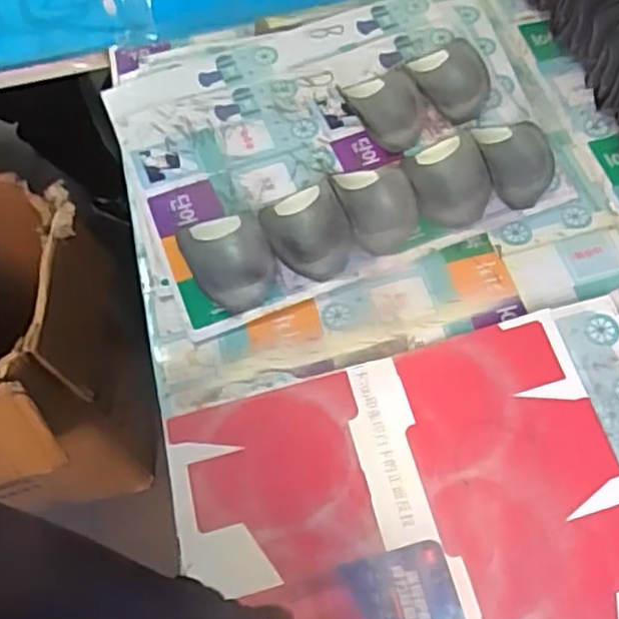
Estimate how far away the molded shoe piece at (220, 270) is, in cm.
85.5
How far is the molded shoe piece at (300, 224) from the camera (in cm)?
87.2
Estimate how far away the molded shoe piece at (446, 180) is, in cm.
90.4
